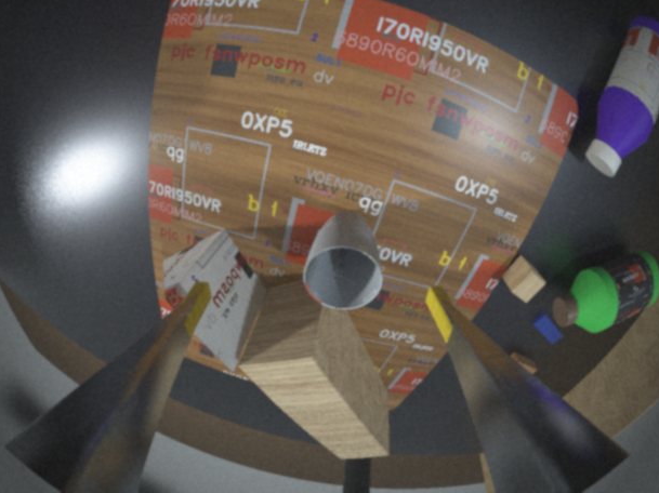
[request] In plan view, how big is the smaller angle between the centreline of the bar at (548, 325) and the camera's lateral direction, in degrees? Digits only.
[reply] 37
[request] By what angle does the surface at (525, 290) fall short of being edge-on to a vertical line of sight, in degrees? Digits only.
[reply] 89
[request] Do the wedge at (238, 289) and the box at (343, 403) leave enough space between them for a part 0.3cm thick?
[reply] yes
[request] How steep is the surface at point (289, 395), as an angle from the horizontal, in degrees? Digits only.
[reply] 0
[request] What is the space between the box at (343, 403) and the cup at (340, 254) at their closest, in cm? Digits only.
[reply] 2.1
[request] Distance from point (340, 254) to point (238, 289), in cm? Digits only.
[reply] 8.8
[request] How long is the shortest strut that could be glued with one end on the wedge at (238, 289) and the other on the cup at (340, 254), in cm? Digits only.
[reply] 7.3
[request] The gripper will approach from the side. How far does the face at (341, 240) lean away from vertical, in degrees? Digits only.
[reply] 0
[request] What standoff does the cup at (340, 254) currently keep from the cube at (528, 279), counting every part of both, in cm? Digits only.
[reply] 13.0
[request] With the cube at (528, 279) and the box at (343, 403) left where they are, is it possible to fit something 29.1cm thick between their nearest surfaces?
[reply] no
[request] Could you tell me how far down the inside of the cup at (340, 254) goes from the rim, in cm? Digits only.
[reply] 6.3
